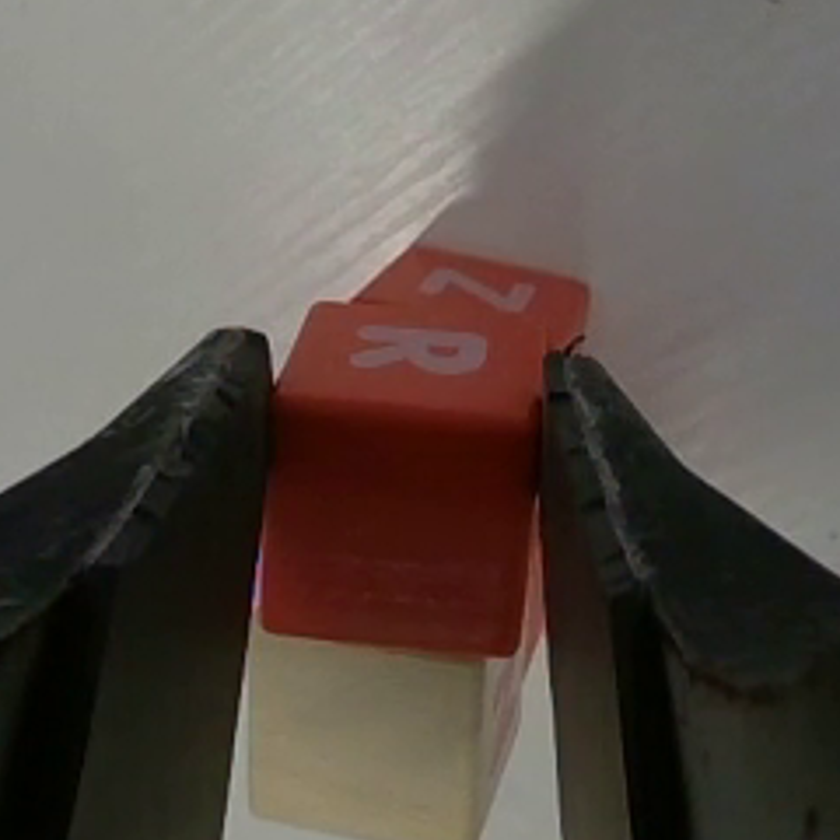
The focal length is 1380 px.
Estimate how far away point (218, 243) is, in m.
0.22
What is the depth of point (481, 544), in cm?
14.4
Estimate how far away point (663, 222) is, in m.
0.20
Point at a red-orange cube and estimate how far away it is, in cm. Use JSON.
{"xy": [400, 502], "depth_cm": 14.4}
